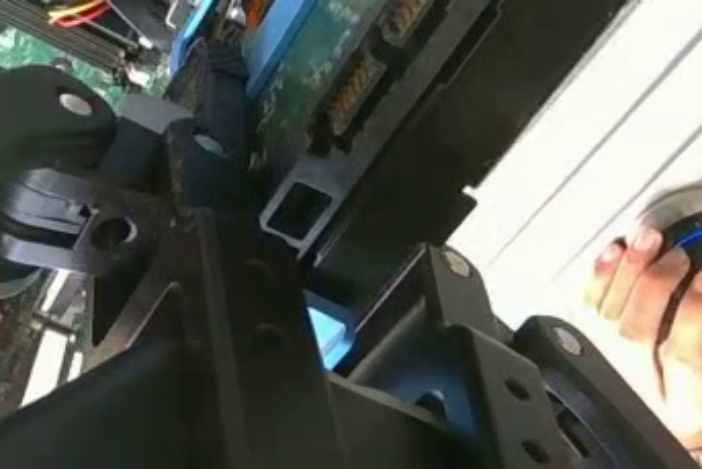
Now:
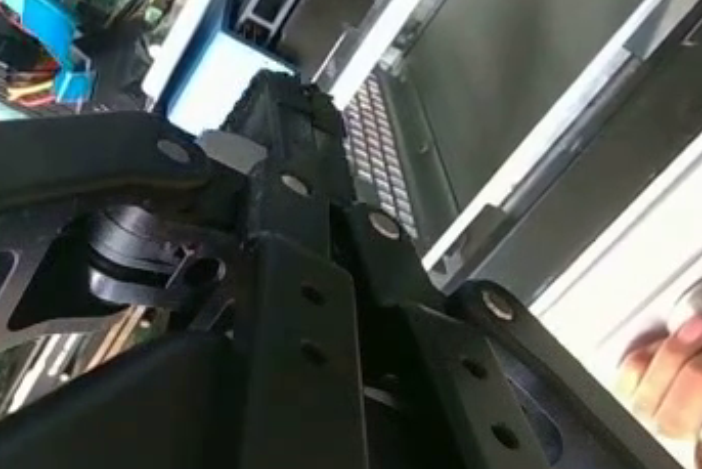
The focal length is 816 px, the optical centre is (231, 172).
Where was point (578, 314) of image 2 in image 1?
[544, 238]
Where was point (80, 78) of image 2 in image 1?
out of view
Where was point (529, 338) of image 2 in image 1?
on the gripper
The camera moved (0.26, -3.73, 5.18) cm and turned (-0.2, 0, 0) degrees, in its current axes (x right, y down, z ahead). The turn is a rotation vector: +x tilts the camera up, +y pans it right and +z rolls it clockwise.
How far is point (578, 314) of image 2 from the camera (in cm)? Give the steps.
In image 1: (544, 238)
Lens distortion: small
Without the rotation = (544, 238) rotated by (0.2, 0, 0) degrees = (544, 235)
Parallax in y = 235 − 314 = -79 px
Pixels from centre = 235 − 172 = 63 px
Depth = (focal length × move down − pixels from centre × move ahead) ÷ parallax = (816 × (-3.73) − 63 × 5.18) ÷ (-79) = (-3043.68 − 326.34) ÷ (-79) = -3370.02 ÷ (-79) = 42.7 cm
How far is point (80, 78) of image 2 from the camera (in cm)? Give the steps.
In image 1: out of view, so can't triangulate
Estimated depth ≈ 14.4 cm
